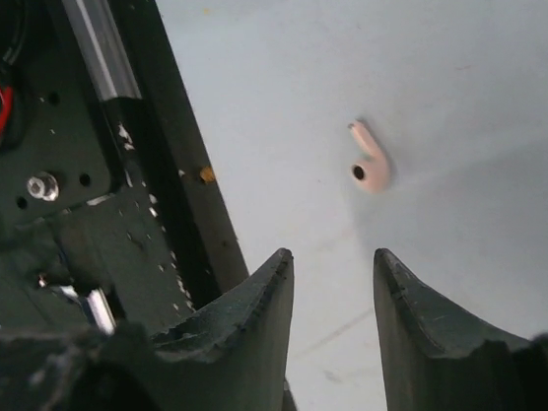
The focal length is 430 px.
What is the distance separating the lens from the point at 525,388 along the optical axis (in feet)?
0.121

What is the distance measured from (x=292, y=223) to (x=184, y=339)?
0.412 feet

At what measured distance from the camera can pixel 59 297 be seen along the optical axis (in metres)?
0.243

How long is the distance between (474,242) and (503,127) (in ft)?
0.164

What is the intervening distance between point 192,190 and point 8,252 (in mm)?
107

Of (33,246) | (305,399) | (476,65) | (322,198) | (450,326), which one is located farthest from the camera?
(33,246)

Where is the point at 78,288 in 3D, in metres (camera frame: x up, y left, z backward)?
(-0.044, 0.102, -0.240)

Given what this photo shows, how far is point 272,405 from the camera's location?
0.354ft

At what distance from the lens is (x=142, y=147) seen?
220mm

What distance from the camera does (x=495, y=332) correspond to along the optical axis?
0.241 feet

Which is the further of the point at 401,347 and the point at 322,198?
the point at 322,198

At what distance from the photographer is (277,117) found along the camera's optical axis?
0.634 feet

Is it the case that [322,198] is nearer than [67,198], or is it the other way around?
[322,198]

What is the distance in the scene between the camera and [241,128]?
19.9cm

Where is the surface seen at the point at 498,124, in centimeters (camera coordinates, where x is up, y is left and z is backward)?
(3.3, -9.2, -16.3)

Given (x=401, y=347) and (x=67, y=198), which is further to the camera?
(x=67, y=198)

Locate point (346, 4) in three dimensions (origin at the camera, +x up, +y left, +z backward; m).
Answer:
(0.084, -0.030, -0.175)

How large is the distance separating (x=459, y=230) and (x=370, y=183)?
0.044 meters

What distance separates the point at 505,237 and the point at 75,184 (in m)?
0.203

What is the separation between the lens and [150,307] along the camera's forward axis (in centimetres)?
23.0

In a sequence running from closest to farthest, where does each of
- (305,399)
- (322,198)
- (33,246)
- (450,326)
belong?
1. (450,326)
2. (322,198)
3. (305,399)
4. (33,246)

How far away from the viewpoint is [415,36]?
6.62 inches

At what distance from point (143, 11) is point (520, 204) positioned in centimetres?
20.1
